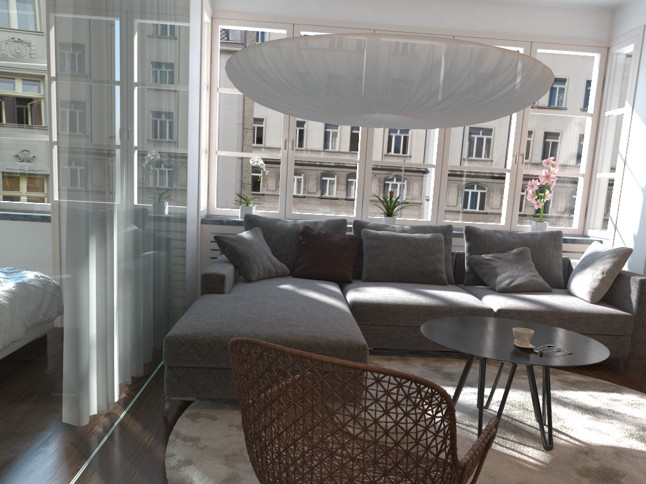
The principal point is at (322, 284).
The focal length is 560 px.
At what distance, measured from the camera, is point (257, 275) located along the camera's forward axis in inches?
155

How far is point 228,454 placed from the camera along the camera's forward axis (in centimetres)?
231

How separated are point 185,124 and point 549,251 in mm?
2960

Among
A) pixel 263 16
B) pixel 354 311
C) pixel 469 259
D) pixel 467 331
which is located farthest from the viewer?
pixel 263 16

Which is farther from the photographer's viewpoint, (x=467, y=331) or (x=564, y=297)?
(x=564, y=297)

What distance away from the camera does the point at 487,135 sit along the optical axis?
51.8 m

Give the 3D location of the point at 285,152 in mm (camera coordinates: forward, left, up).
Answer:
(4901, 330, 1158)

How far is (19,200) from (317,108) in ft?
4.20

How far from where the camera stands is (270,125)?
60165 mm

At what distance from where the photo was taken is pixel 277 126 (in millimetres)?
60052

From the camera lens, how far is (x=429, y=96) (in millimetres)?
2120

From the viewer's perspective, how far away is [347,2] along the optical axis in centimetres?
472

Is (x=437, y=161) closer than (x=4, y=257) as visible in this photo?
No

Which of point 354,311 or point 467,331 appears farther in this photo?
point 354,311

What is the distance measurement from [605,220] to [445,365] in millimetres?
46519

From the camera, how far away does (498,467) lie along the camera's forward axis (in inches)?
91.6

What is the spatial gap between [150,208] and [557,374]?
272cm

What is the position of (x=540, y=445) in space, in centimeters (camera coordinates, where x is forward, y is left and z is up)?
(256, -100, -74)

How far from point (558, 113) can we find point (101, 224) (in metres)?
4.26

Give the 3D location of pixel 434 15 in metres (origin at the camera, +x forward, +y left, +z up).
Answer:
(4.78, -0.96, 2.30)

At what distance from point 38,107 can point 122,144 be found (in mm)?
819

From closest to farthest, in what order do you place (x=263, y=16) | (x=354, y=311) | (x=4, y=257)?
(x=4, y=257)
(x=354, y=311)
(x=263, y=16)

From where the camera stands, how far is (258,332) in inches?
105
